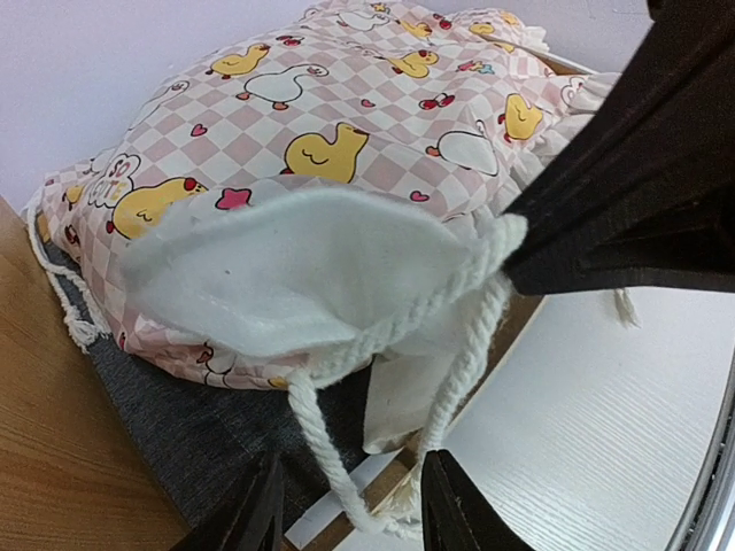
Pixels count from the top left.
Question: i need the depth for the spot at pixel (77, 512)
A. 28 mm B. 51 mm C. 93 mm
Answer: C

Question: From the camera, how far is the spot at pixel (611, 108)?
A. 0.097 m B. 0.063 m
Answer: B

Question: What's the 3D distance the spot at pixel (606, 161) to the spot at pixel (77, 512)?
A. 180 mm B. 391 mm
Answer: A

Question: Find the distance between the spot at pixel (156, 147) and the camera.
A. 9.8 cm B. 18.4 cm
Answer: B

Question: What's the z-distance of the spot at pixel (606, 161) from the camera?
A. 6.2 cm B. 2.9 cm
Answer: A

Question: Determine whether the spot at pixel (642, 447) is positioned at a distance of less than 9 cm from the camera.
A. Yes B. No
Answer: B

